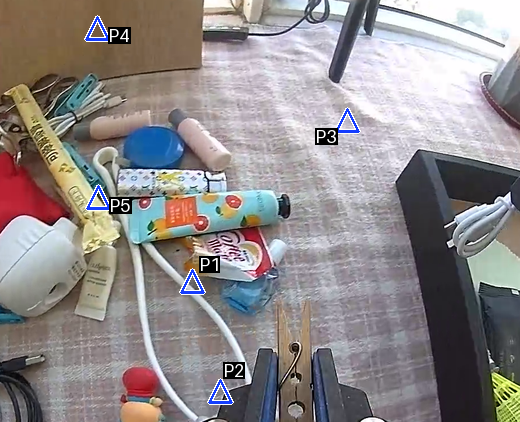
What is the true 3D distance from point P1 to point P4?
26.7 centimetres
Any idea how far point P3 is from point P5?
23.6 centimetres
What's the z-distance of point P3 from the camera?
33.2 centimetres
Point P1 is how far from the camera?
22.8 centimetres
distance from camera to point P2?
19.3 centimetres
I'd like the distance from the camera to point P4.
28.6 centimetres
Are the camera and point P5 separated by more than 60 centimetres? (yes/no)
no
